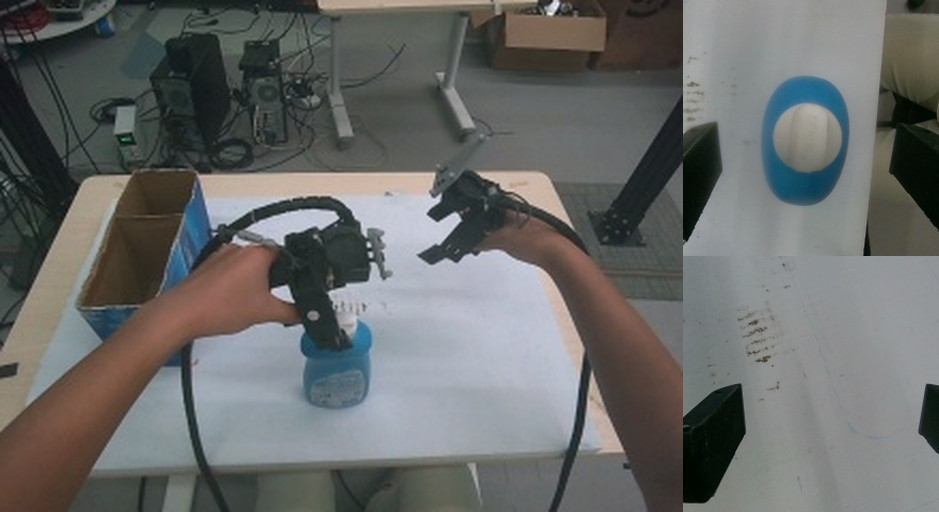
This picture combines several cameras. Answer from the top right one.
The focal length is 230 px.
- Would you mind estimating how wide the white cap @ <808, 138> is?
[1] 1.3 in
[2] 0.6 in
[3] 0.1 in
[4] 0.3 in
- [1] 1.3 in
